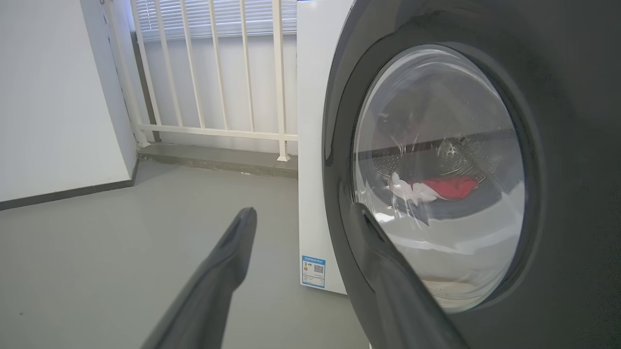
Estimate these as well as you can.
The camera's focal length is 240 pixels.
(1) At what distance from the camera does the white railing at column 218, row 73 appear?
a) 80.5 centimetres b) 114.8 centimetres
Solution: b) 114.8 centimetres
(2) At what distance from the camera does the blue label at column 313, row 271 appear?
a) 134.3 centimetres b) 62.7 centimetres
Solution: b) 62.7 centimetres
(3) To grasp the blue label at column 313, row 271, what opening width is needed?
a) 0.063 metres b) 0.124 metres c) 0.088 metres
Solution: a) 0.063 metres
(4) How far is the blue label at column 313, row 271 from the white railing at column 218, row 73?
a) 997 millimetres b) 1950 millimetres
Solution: a) 997 millimetres
